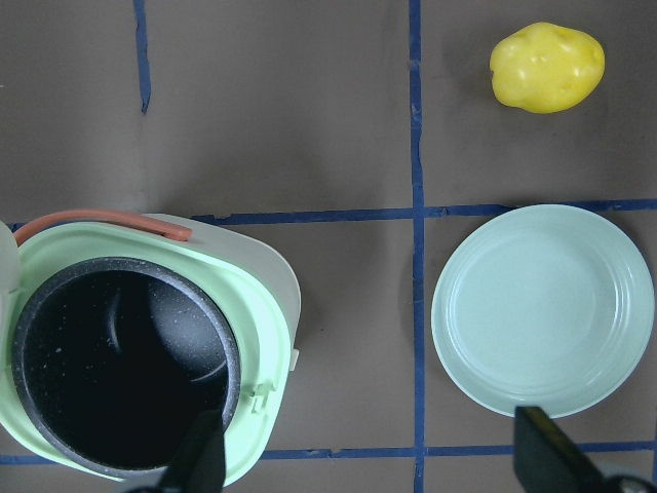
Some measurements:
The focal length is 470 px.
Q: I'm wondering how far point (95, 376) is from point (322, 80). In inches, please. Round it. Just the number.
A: 12
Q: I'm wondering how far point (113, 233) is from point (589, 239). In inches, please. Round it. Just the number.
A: 15
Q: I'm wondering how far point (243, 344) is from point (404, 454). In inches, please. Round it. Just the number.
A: 11
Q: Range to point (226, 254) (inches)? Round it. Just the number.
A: 12
